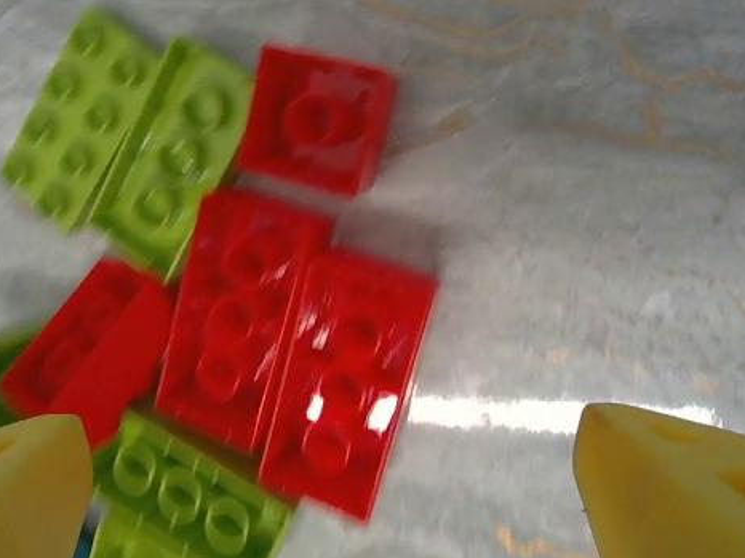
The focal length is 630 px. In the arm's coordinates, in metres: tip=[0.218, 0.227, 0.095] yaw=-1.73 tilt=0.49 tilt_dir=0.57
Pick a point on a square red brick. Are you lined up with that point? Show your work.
Square red brick: at (320, 120)
Spot straight below the gripper: (414, 330)
Offset right in the picture ≈ -0.023 m
Offset up in the picture ≈ 0.051 m
Picture right, in the arm's axes = (cos(yaw), sin(yaw)) = (cos(-1.73), sin(-1.73)) = (-0.159, -0.987)
Picture up, in the arm's axes = (-sin(yaw), cos(yaw)) = (0.987, -0.159)
Move = offset right * picture right + offset up * picture up = -0.023 * (-0.159, -0.987) + 0.051 * (0.987, -0.159) = (0.054, 0.015) m
Target = tip + move = (0.218, 0.227) + (0.054, 0.015) = (0.272, 0.242) m
Distance to move = sqrt(0.054^2 + 0.015^2) = 0.056 m
Lined up (within 0.02 m)? 0.056 >= 0.02, so no
